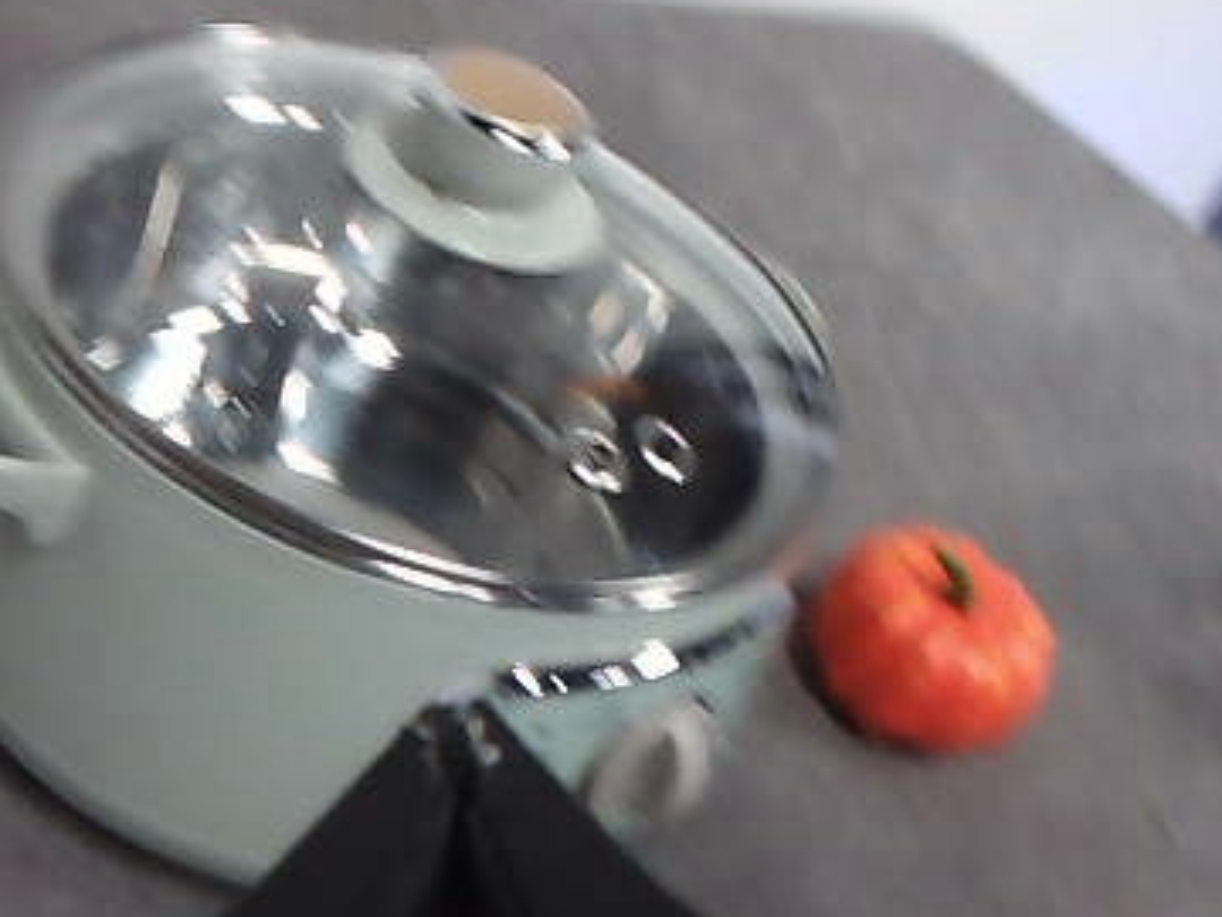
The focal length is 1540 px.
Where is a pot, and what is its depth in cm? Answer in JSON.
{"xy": [232, 256], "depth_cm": 48.6}
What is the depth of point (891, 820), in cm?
51.7
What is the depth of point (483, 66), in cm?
39.3
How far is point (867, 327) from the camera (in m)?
0.79
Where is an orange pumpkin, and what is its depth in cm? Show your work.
Pixel: (931, 643)
Opposite edges: (835, 569), (1026, 722)
Size in pixels = sqrt((1026 - 835)**2 + (722 - 569)**2) = 245 px
Physical size ~ 8.2 cm
Depth = focal length * physical size / size in pixels = 1540 * 8.2 / 245 = 51.5 cm
